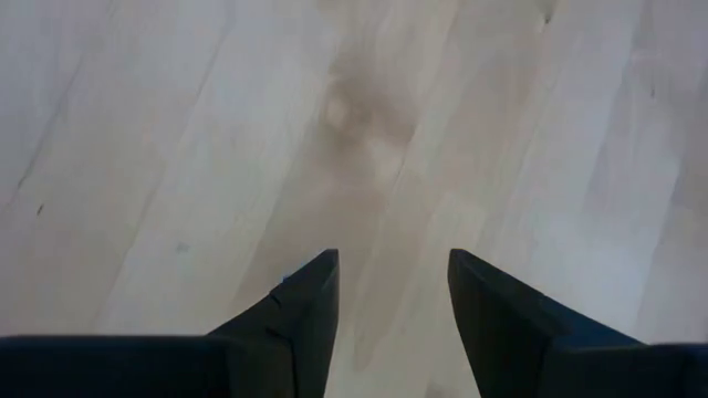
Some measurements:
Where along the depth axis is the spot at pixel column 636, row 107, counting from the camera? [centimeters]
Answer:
Approximately 19.2 cm.
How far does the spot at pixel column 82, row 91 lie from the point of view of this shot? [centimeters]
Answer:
13.8 cm from the camera.
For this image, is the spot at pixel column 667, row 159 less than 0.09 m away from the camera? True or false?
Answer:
False
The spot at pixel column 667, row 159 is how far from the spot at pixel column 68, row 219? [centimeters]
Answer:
About 28.8 cm.
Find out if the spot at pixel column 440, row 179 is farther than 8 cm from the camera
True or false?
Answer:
True
